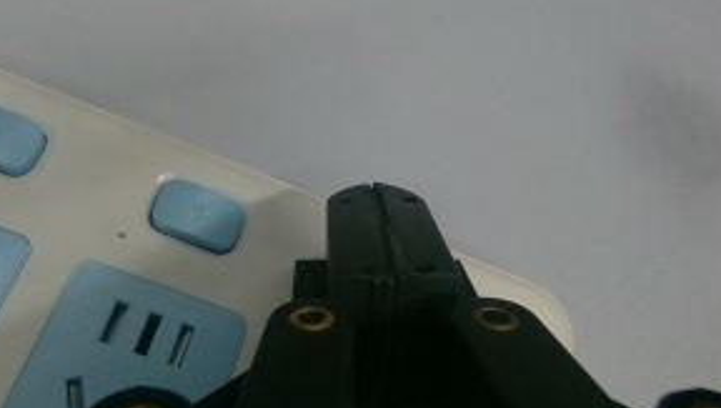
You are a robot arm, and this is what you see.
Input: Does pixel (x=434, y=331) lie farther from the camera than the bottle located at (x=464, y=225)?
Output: not visible
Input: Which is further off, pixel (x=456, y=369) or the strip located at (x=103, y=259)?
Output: strip located at (x=103, y=259)
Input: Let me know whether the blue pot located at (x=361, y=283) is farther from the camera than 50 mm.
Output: not in the image
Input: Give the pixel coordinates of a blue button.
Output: (x=196, y=214)
